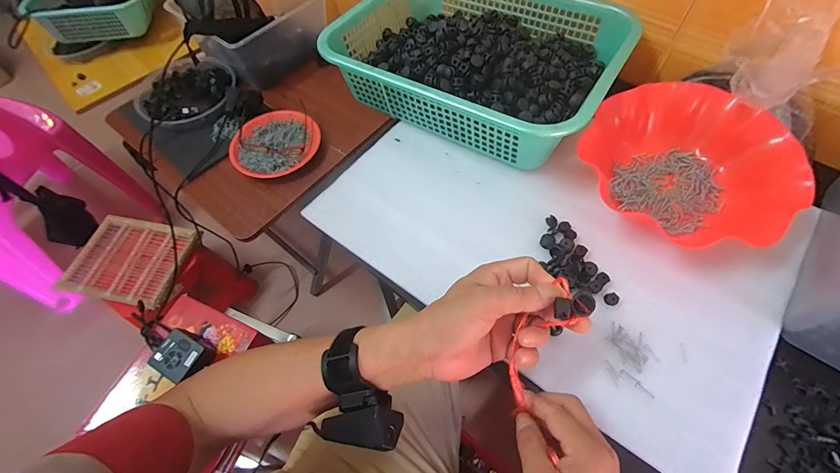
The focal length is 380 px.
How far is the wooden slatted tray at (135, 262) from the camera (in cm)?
100.2
